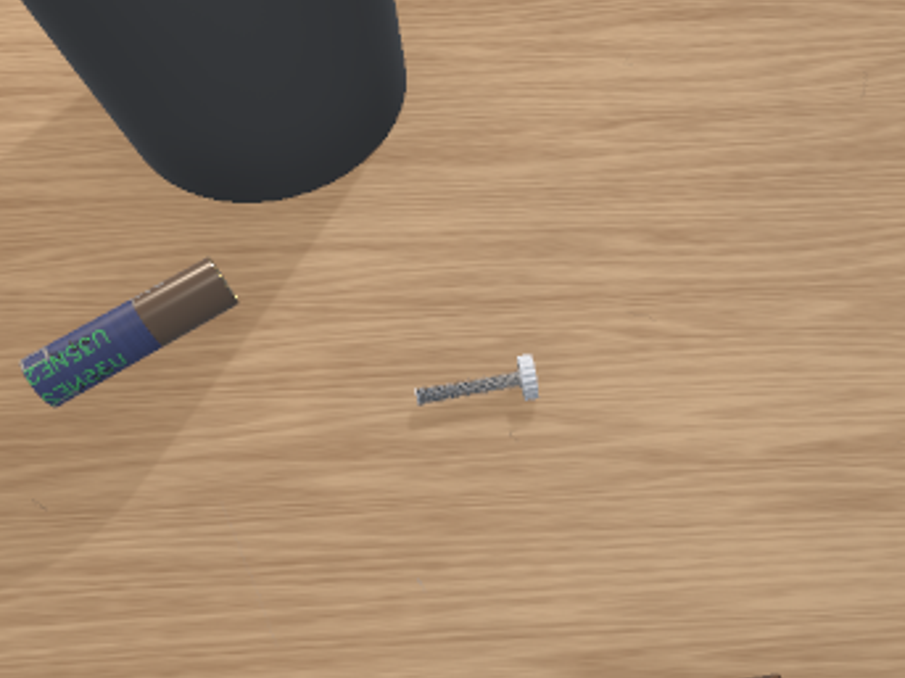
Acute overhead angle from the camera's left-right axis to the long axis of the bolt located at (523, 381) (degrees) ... 9°
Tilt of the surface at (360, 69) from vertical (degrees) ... 2°
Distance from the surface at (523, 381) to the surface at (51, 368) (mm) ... 146 mm
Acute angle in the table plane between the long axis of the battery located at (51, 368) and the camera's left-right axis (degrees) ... 33°
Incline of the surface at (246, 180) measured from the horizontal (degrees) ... 88°
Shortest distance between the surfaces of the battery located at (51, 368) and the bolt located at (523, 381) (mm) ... 69 mm
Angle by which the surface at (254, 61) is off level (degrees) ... 89°
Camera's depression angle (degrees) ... 64°
